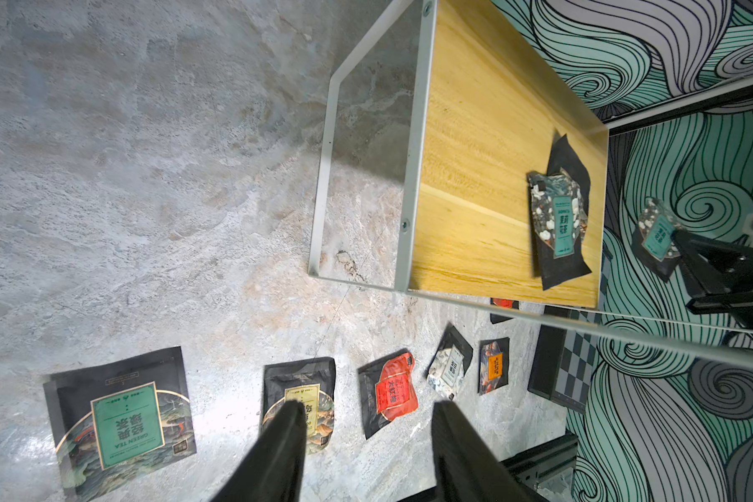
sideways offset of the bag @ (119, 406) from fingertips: left: 19 centimetres
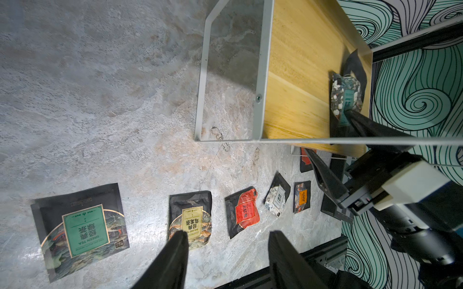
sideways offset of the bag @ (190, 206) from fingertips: left: 7 centimetres
